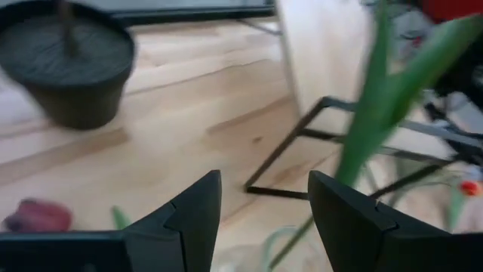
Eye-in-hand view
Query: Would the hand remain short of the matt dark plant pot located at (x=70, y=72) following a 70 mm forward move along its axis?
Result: yes
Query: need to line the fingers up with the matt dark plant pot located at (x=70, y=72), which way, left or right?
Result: left
